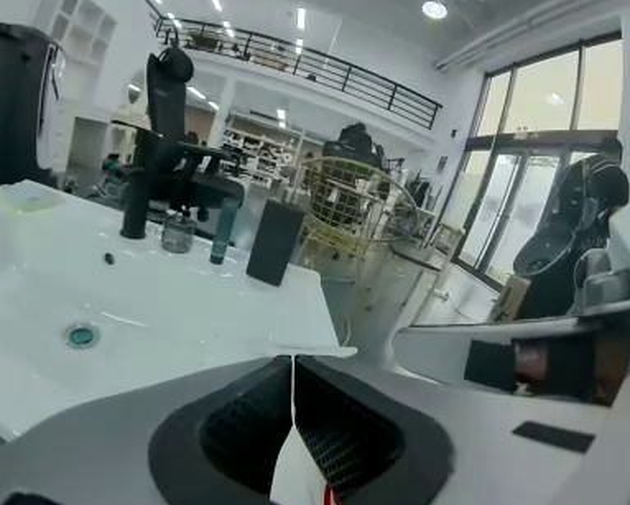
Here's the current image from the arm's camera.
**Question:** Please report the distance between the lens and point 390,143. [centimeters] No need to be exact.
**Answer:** Roughly 538 cm.

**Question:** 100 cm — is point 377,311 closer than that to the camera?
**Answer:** No

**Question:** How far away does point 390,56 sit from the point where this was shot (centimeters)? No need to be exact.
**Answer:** Depth: 450 cm.

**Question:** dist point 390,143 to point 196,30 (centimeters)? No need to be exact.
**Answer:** Roughly 530 cm in a straight line.

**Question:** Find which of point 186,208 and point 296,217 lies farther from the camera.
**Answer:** It's point 186,208.

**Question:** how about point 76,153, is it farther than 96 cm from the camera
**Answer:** Yes

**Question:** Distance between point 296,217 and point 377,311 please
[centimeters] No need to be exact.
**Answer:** I'd say 138 cm.

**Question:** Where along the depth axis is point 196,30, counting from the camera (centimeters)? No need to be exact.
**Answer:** Around 400 cm.

